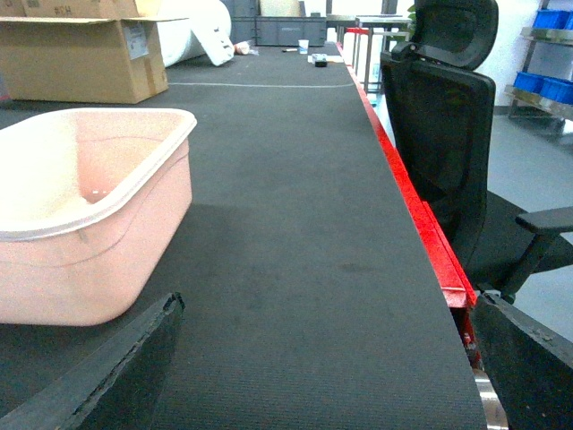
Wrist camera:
| camera proximity the dark counter at 295,225 vs the point at 62,274 | the point at 62,274 |
| the point at 110,239 camera depth | 0.316 m |
| the point at 124,98 depth | 1.160 m |
| proximity winner the point at 211,254 vs the point at 152,229 | the point at 152,229 |
